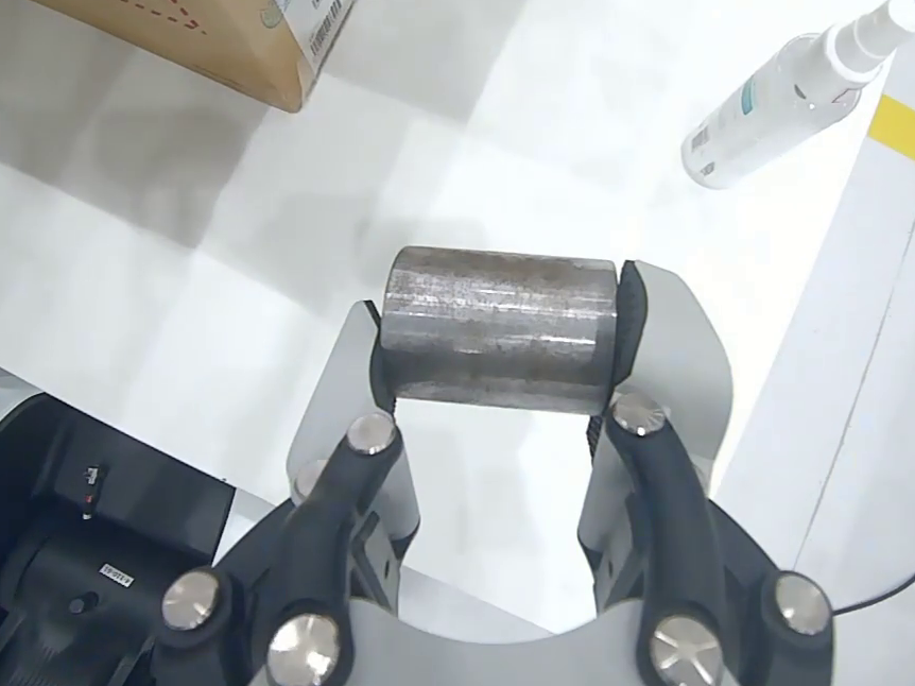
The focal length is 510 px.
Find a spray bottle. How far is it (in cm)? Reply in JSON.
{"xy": [789, 99], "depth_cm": 20.6}
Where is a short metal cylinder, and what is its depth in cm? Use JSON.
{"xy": [502, 340], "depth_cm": 10.6}
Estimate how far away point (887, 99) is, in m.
0.94
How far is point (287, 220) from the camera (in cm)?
28.0
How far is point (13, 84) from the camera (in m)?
0.27
